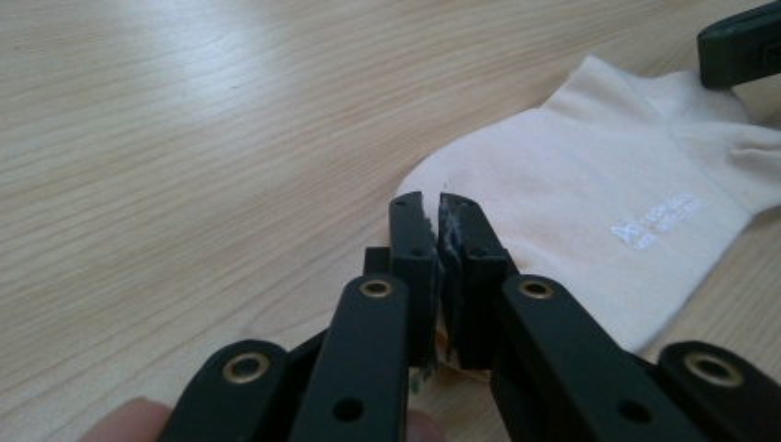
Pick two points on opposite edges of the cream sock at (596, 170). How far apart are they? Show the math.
Actual size: about 8.6 cm
Edges: (532, 109), (705, 274)
Size in the image = sqrt((705 - 532)^2 + (274 - 109)^2) = 239 px
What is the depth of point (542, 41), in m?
0.213
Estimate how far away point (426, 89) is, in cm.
17.7
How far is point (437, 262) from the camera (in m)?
0.088
